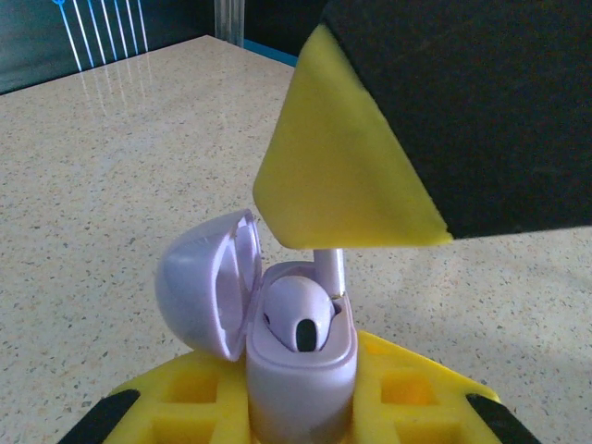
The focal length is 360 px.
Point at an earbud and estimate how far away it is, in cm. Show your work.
Pixel: (299, 310)
Endpoints: (298, 276), (298, 351)
Size in the image = 351 - 276 = 75 px
Physical size ≈ 1.3 cm
Distance = focal length × physical size / size in the image = 360 × 1.3 / 75 = 6.2 cm
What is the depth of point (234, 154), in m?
0.38
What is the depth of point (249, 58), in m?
0.57
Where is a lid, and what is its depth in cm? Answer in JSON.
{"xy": [208, 275], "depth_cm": 5.7}
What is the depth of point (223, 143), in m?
0.39
